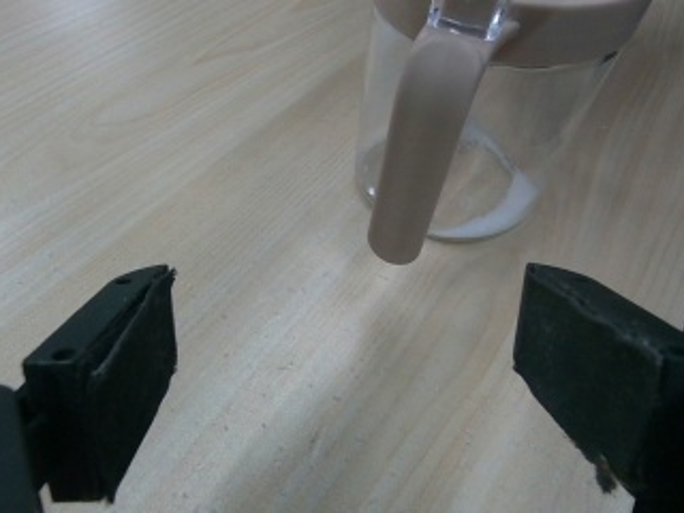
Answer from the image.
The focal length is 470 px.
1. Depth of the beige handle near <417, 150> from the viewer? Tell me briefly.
Somewhere near 12cm.
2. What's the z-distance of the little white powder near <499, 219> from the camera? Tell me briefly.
Maybe 19cm.
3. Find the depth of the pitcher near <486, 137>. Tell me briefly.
Roughly 15cm from the viewpoint.
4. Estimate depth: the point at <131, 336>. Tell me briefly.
About 7cm.
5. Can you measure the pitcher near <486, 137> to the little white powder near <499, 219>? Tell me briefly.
I'd say 4cm.
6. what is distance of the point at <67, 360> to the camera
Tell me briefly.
The depth is 6cm.
